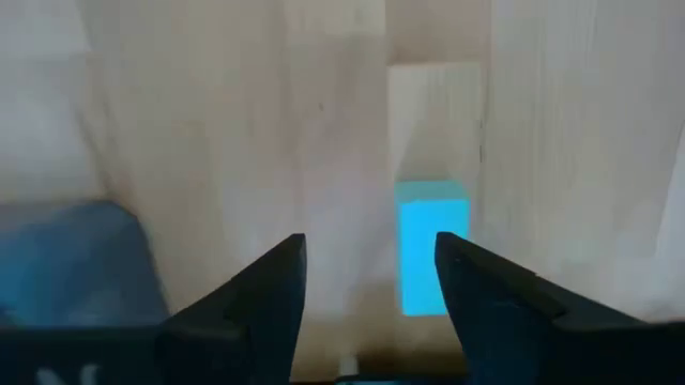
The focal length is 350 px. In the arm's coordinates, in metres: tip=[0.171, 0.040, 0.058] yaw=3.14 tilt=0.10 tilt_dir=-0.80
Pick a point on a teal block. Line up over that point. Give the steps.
Teal block: pixel (431, 202)
Where the gripper would land: (372, 184)
Error right in the image ≈ 0.027 m
Error up in the image ≈ 0.000 m
Image right, in the arm's axes = (cos(yaw), sin(yaw)) = (cos(3.14), sin(3.14)) = (-1.000, 0.002)
Image up, in the arm's axes = (-sin(yaw), cos(yaw)) = (-0.002, -1.000)
Move = error right · image right + error up · image up = 0.027 · (-1.000, 0.002) + 0.000 · (-0.002, -1.000) = (-0.027, 0.000) m
New position = tip + move = (0.171, 0.040) + (-0.027, 0.000) = (0.144, 0.040) m
Length of the move = √((-0.027)² + 0.000²) = 0.027 m
Already lined up (within 0.02 m)? 0.027 ≥ 0.02, so no
